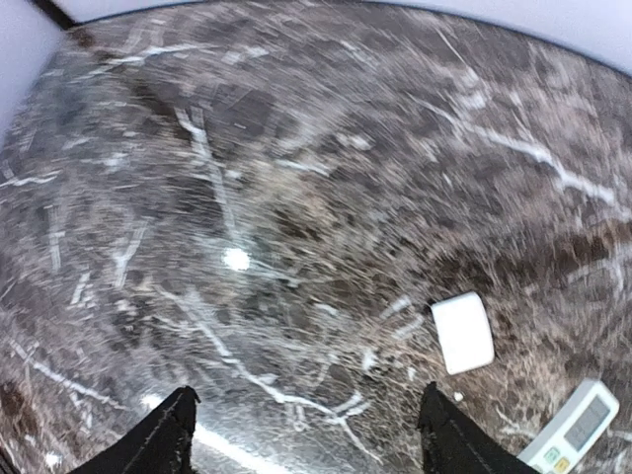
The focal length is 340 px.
Question: Where along the depth axis is the spot at (525, 276), counting from the camera, in centimeters?
Answer: 20.4 centimeters

Question: Say the depth of the spot at (400, 210). In centimeters, please.
Answer: 23.8 centimeters

Question: Tell me how far into the scene the spot at (564, 278) sits, measured from the camera. In centimeters, please.
Answer: 19.6 centimeters

Question: Depth-wise, the spot at (178, 54) or the spot at (378, 216): which comes first?
Answer: the spot at (378, 216)

Question: distance camera the spot at (150, 378)
In centimeters, please.
Answer: 25.6 centimeters

Question: i need the depth for the spot at (405, 267)
In centimeters, please.
Answer: 22.8 centimeters

